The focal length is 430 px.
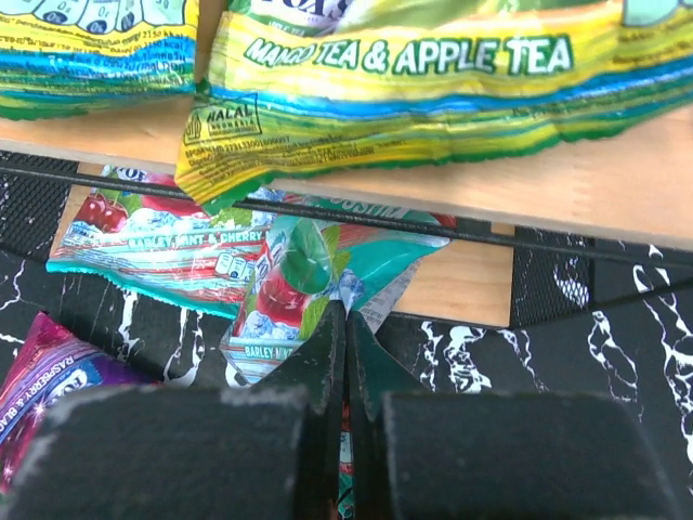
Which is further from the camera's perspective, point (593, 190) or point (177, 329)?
point (177, 329)

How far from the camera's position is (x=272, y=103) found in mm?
84

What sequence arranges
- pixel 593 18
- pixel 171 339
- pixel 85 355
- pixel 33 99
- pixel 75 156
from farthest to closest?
1. pixel 171 339
2. pixel 85 355
3. pixel 75 156
4. pixel 33 99
5. pixel 593 18

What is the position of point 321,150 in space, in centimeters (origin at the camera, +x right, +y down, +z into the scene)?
(-0.6, -2.5, 9.1)

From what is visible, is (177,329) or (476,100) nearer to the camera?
(476,100)

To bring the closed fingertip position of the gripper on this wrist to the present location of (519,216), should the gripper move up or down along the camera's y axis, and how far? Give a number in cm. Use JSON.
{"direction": "up", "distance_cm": 3.2}

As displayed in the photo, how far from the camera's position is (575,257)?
28.5 cm

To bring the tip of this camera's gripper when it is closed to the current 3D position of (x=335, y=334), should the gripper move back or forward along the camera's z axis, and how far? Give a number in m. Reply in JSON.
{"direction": "back", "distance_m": 0.036}

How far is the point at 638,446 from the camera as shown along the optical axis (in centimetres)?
3.1

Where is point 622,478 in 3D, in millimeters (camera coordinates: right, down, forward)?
(19, 15, 30)

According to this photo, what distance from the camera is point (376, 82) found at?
0.076 m

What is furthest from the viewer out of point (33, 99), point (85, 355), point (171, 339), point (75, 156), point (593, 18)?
point (171, 339)

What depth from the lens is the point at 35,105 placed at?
0.308ft

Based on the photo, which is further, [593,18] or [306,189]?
[306,189]

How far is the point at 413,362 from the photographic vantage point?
26.5 centimetres

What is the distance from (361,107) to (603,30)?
0.131ft

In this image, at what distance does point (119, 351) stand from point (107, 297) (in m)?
0.036

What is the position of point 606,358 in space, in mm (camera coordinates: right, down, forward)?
(164, 60, 270)

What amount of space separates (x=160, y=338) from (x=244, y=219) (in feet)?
0.307

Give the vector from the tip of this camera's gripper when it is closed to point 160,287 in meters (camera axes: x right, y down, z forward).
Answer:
(-0.105, -0.006, 0.089)

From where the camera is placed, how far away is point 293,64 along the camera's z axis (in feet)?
0.273

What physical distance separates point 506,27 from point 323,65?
0.033 metres

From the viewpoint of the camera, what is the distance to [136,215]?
0.768 feet

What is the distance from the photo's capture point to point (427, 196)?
4.28 inches

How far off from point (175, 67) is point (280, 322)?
4.58 inches

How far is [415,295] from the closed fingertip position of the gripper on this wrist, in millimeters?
117
